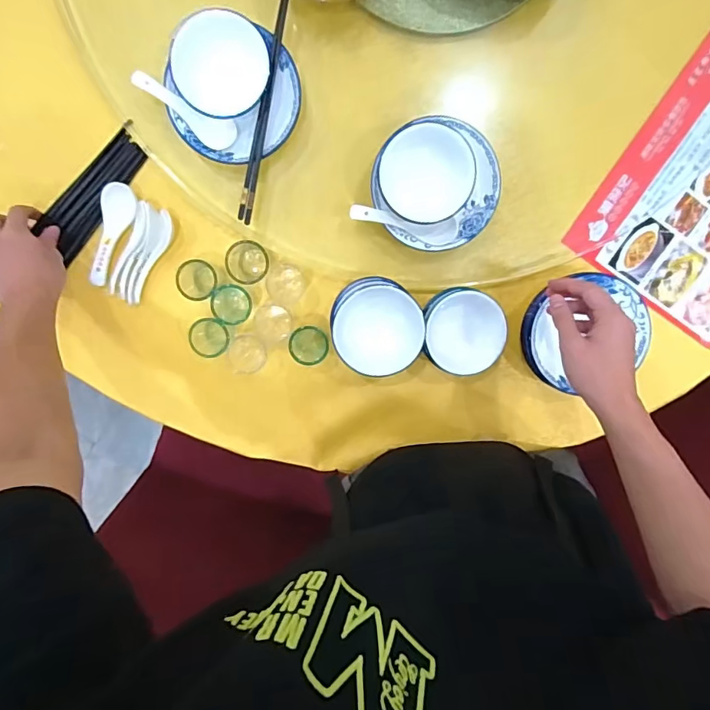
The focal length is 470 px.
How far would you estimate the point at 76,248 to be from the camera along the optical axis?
0.627 metres

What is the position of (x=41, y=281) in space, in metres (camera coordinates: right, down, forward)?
(-0.365, -0.086, 0.545)

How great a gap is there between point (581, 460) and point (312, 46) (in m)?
0.697

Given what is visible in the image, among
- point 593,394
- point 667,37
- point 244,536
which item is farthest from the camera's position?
point 244,536

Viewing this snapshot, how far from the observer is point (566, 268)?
66.6 cm

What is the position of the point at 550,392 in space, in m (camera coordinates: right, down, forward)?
(0.290, 0.056, 0.704)

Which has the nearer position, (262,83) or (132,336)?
(262,83)

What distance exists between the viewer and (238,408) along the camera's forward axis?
0.691m

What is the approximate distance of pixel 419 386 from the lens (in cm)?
69.0

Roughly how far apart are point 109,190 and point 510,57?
0.557 meters

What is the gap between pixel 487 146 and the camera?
0.586 meters

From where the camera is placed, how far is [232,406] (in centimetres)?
69.0

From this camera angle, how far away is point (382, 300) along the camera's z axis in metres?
0.584

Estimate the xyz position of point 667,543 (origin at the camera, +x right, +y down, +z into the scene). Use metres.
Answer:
(0.273, 0.164, 0.419)

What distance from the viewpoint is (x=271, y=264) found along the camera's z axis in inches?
25.05

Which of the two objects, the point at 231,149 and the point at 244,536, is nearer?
the point at 231,149

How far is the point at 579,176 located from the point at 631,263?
14.5 centimetres

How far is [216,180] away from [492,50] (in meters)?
0.409

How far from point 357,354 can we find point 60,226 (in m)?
0.429

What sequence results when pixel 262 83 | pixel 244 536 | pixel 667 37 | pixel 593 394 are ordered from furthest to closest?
1. pixel 244 536
2. pixel 667 37
3. pixel 262 83
4. pixel 593 394

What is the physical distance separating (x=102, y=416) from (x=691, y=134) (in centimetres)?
160.3

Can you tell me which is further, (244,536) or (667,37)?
(244,536)

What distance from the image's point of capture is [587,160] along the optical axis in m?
0.650
